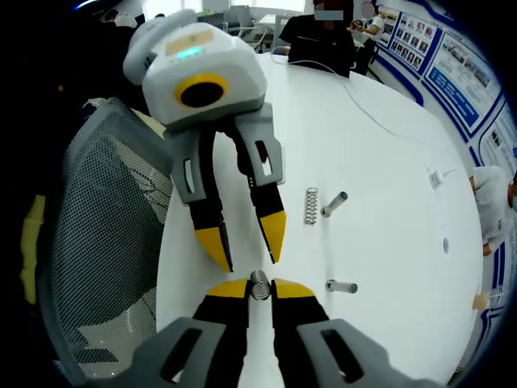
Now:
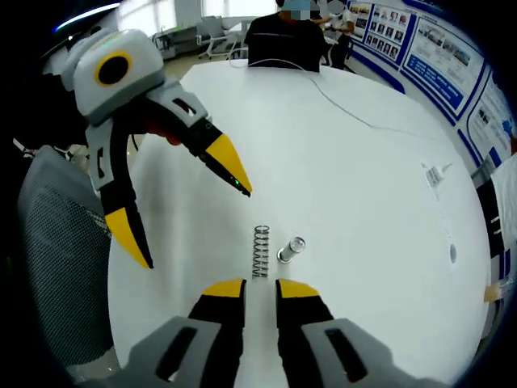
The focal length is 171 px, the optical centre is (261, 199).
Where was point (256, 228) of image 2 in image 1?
[306, 192]
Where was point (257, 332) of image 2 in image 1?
[302, 271]
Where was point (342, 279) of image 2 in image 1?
[362, 237]
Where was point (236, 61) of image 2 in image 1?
[276, 57]
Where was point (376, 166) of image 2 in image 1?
[390, 163]
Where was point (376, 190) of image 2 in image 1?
[388, 180]
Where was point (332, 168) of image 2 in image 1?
[357, 159]
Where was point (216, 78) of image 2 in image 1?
[261, 70]
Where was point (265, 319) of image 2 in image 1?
[309, 260]
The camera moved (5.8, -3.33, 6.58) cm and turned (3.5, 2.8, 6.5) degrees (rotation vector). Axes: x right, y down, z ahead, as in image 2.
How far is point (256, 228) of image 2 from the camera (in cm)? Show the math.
Match in image 1: (306, 192)
Lens distortion: small
With the camera's turn undone = (306, 192) rotated by (-3.5, -2.8, -6.5) degrees = (297, 198)
Parallax in x = 297 − 256 = 41 px
Pixels from centre = 297 − 261 = 36 px
Depth = (focal length × move right − pixels from centre × move ahead) ÷ parallax = (171 × 5.8 − 36 × 6.58) ÷ 41 = (991.8 − 236.88) ÷ 41 = 754.92 ÷ 41 = 18.4 cm
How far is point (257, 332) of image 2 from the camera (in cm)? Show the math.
Match in image 1: (302, 271)
Lens distortion: too large to triangulate
Estimated depth ≈ 13.1 cm
